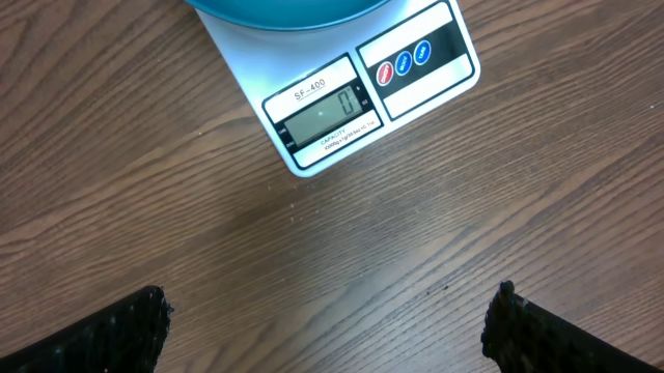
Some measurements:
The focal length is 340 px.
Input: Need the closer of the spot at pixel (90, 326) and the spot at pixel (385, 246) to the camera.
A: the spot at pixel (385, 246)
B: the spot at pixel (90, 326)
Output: B
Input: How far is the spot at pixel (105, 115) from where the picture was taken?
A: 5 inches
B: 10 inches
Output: B
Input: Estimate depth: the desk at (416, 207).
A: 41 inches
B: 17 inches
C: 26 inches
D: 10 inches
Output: D
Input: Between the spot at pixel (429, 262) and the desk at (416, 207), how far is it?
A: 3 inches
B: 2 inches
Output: B
